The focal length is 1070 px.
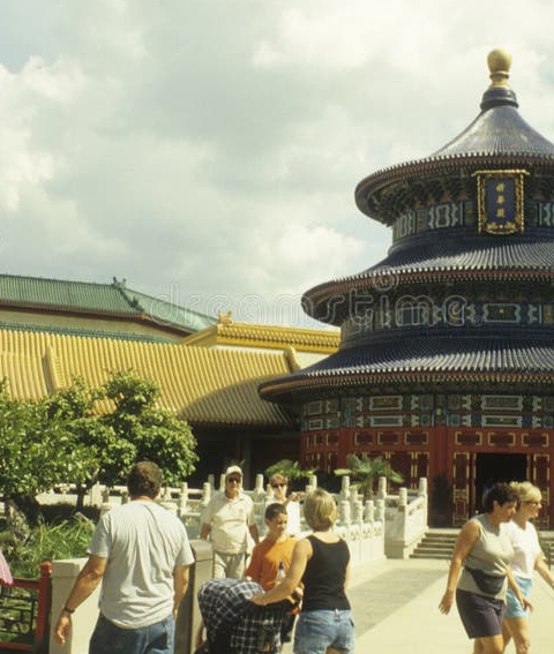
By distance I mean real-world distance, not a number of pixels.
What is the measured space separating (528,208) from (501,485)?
32008 millimetres

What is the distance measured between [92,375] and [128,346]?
301 cm

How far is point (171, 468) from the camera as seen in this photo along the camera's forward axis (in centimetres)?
3309

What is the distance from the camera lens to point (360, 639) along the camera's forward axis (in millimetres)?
13050

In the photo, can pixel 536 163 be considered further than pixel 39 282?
No

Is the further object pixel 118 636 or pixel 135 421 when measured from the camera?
pixel 135 421

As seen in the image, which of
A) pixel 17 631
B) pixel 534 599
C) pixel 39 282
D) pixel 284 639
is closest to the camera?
pixel 284 639

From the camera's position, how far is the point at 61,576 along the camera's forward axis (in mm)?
10232

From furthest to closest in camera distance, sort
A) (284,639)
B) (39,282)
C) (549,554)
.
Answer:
(39,282), (549,554), (284,639)

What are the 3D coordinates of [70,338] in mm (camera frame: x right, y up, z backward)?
(-8938, -493, -46983)

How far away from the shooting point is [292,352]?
167 ft

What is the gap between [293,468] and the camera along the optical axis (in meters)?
35.6

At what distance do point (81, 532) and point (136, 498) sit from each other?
11060 millimetres

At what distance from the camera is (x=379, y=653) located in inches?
472

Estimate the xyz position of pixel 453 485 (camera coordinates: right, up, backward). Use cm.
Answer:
(572, -514, -3483)

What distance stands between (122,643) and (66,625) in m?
0.47

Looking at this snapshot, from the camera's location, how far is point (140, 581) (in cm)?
669

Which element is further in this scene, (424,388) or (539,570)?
(424,388)

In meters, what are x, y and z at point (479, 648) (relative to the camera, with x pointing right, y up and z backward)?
(1.60, -2.54, -8.48)

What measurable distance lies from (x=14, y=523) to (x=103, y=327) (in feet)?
171

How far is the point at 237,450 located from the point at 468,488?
1238 centimetres

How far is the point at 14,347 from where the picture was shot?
1793 inches

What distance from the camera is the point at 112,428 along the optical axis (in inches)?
1264
